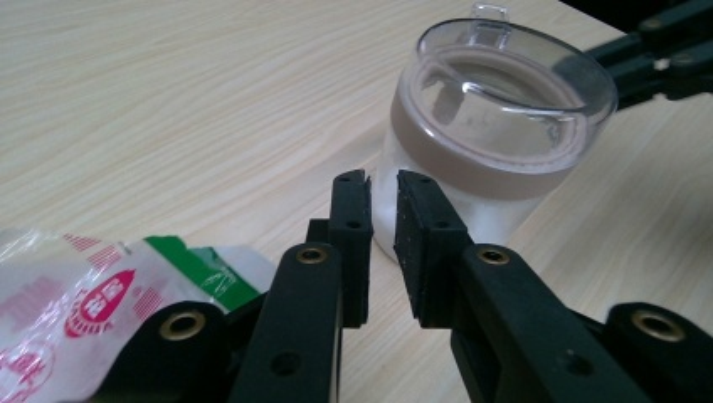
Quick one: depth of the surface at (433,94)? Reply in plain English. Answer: The surface at (433,94) has a depth from the camera of 5.1 in.
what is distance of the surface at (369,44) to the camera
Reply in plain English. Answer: The distance from the camera to the surface at (369,44) is 13.0 in.
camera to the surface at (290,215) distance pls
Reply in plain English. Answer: Looking through the camera, the surface at (290,215) is about 8.3 in away.
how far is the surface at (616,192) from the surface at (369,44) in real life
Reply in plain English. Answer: The Euclidean distance from the surface at (369,44) to the surface at (616,192) measures 9.1 in.
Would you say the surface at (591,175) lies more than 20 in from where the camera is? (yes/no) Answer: no
